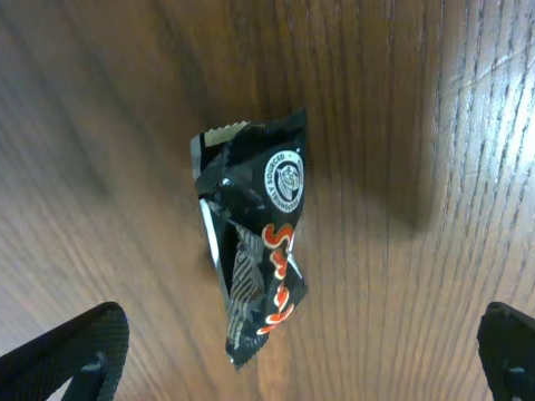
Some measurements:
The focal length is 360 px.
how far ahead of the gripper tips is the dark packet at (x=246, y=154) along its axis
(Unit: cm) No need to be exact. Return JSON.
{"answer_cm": 1}

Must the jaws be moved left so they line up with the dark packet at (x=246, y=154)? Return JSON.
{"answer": true}

